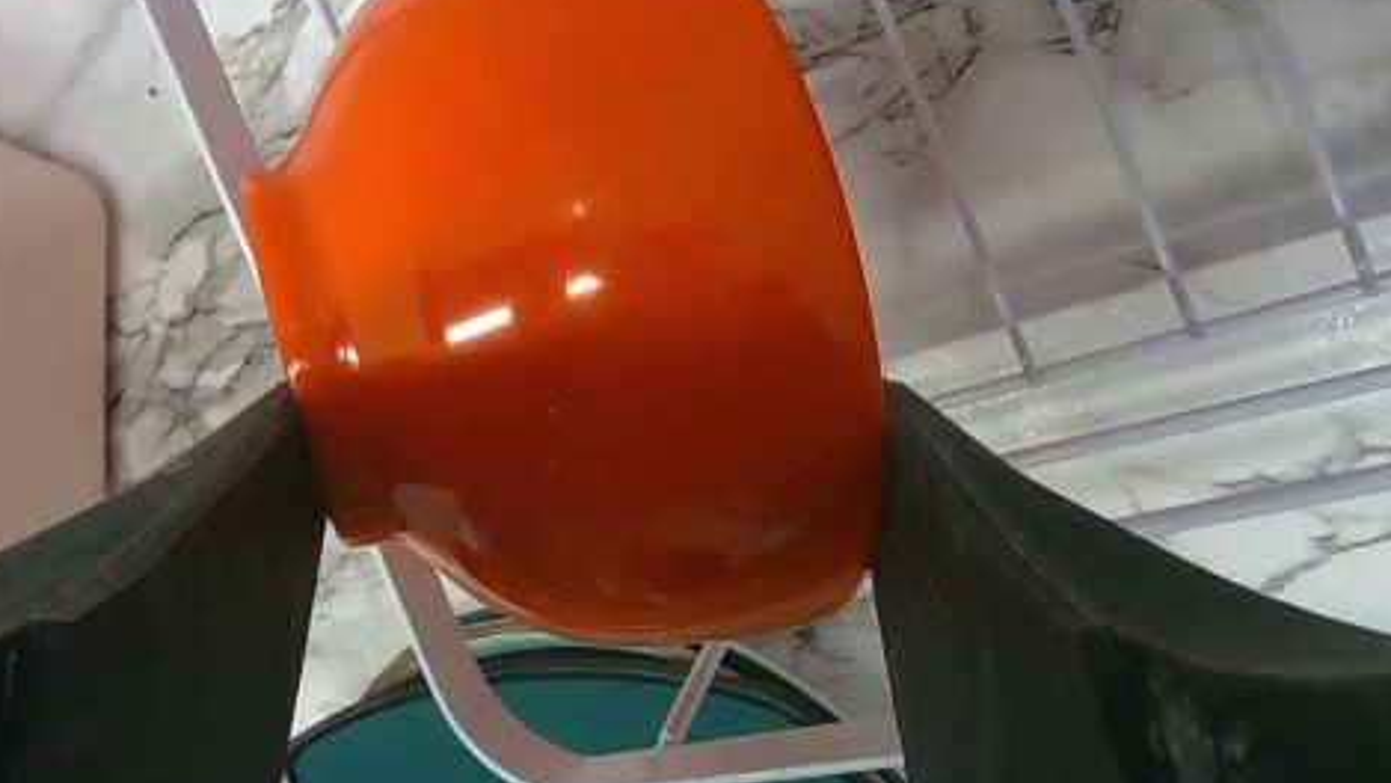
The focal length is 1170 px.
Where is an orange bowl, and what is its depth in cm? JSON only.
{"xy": [570, 250], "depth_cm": 11.9}
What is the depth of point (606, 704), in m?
0.28
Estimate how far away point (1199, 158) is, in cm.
22.9
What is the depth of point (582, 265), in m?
0.12
